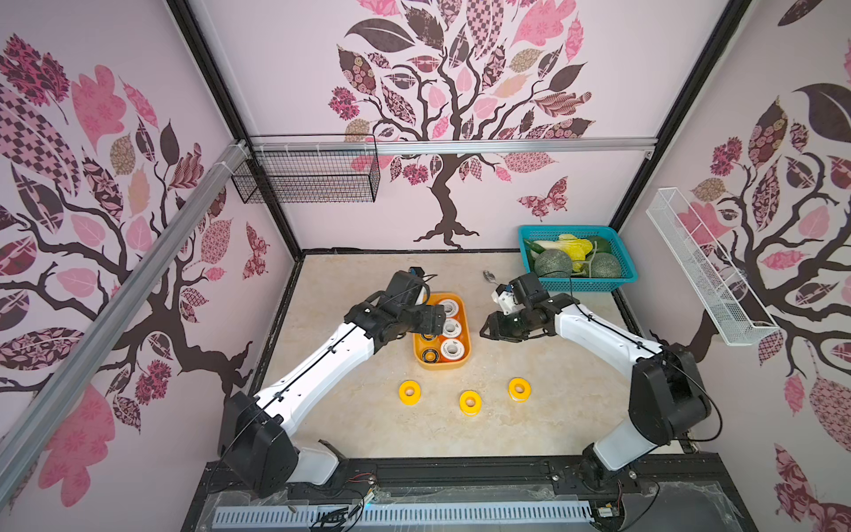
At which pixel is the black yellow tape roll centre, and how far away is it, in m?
(431, 355), 0.944 m
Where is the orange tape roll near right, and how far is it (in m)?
(451, 349), 0.929 m
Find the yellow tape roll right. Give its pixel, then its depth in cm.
(519, 389), 88.8 cm
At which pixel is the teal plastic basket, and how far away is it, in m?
(628, 274), 1.044 m
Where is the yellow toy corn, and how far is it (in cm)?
(578, 249), 110.9 cm
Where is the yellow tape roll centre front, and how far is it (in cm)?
(474, 410), 84.8 cm
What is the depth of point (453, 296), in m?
1.024
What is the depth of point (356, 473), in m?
0.750
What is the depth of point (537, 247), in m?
1.123
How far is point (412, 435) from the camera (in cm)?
82.3
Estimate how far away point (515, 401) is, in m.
0.873
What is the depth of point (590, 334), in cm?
56.0
